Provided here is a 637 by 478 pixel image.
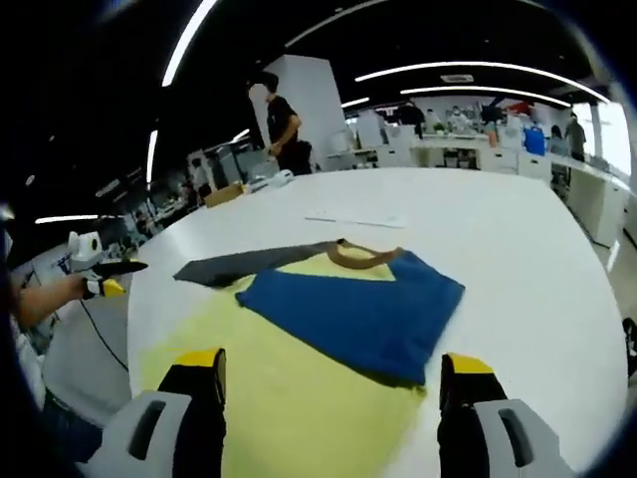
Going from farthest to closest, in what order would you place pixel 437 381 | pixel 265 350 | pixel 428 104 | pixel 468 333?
pixel 428 104 > pixel 265 350 > pixel 468 333 > pixel 437 381

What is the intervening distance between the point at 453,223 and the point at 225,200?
144.6 cm

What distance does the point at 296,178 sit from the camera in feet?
4.177

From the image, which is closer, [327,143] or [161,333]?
[161,333]

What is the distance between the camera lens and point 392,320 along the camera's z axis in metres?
0.215

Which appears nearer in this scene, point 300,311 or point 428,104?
point 300,311

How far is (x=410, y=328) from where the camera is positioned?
0.653 feet

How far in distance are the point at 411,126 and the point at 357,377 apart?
2575mm

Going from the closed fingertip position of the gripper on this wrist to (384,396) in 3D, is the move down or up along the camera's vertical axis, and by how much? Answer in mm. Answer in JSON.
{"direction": "down", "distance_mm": 68}

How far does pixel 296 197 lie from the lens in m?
0.807

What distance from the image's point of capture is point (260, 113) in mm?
2883

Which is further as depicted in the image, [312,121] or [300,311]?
[312,121]

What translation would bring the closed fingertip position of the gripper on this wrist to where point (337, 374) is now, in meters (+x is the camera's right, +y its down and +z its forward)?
(-0.002, 0.060, 0.051)

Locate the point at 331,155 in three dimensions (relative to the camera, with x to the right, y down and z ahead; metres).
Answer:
(0.055, -1.416, 2.800)

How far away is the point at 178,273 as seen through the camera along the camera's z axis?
495 mm

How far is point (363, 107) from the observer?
4029 millimetres

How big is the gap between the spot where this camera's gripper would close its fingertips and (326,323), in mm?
113

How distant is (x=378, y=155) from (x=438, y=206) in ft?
7.097

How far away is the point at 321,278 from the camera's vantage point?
12.29 inches

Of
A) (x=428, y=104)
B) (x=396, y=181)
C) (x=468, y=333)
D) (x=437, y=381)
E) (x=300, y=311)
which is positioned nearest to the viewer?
(x=437, y=381)

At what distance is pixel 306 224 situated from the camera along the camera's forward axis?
1.691 feet

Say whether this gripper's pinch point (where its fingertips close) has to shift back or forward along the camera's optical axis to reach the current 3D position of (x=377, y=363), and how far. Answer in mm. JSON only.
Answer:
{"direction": "forward", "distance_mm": 49}

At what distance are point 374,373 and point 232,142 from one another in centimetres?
468.1

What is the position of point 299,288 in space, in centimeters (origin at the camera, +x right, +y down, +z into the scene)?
(-4.2, 4.9, 30.4)

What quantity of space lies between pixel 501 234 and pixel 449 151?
14.907 ft

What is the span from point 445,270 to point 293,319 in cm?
21.2

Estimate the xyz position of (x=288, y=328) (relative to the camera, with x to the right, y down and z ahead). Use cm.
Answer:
(-4.9, 9.0, 24.5)
